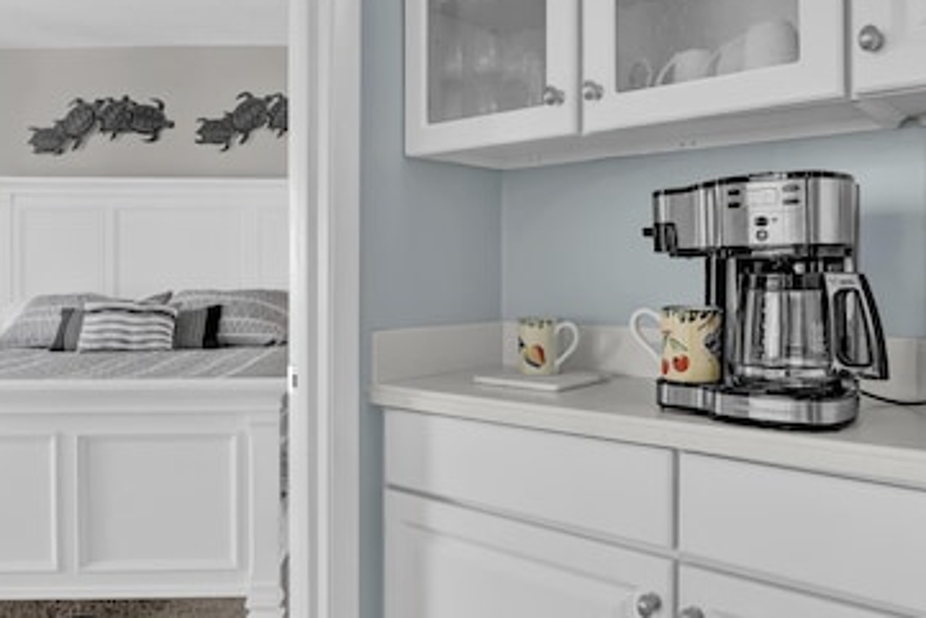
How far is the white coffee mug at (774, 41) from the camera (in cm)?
129.3
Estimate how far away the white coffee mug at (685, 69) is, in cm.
140.5
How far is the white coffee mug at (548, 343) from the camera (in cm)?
170.0
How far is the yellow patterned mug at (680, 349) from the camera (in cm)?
136.2
